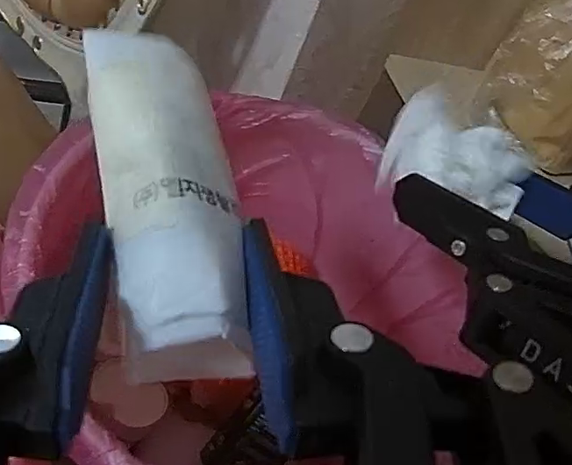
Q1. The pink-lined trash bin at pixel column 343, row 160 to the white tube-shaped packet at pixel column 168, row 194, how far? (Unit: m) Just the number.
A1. 0.23

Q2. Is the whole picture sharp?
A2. No, it is somewhat soft, and the crumpled white item on the right is blurred.

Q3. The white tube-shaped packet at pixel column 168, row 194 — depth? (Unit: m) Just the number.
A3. 0.12

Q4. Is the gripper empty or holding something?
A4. Holding something

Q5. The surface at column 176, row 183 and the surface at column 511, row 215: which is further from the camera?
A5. surface at column 511, row 215

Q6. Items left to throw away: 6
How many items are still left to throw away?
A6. 6 items

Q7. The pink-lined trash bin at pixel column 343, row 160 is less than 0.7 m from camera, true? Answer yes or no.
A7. yes

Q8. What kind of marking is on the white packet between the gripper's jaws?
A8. Dark printed lettering, upside down

